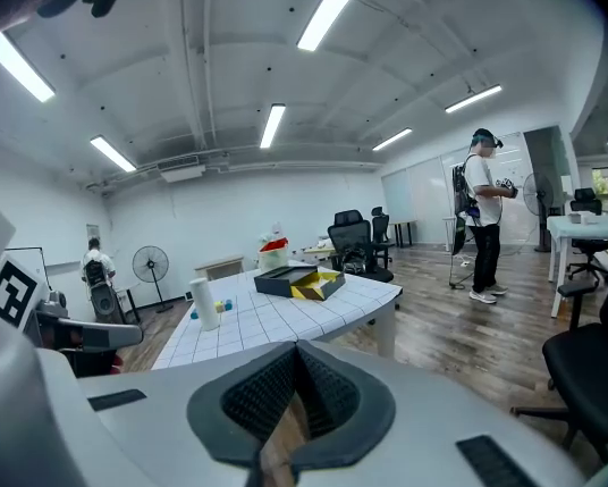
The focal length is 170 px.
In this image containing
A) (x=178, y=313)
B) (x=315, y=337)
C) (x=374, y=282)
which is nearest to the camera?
(x=315, y=337)

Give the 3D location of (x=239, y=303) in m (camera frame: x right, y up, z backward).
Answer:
(-0.285, -0.265, -0.702)

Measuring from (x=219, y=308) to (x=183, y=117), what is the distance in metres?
3.552

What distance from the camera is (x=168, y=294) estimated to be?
3307 mm

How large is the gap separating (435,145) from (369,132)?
6.119 feet

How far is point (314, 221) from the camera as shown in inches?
187.47

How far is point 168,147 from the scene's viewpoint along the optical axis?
9.413 ft

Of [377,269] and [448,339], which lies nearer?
[448,339]

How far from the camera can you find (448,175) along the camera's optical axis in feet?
11.506

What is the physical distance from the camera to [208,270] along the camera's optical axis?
11.911ft

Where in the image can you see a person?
(483,217)

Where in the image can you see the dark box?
(287, 279)

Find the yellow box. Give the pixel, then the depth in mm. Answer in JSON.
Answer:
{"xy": [321, 290], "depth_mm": 580}

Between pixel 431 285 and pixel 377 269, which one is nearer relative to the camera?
pixel 377 269

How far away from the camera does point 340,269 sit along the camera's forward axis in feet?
6.229

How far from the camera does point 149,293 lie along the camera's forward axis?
3.085 metres

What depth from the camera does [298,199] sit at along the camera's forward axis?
4.651 meters

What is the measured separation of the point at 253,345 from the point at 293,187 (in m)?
4.607

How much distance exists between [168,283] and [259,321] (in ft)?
13.864

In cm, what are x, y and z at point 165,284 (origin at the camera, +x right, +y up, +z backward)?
(-330.1, -92.6, -330.5)
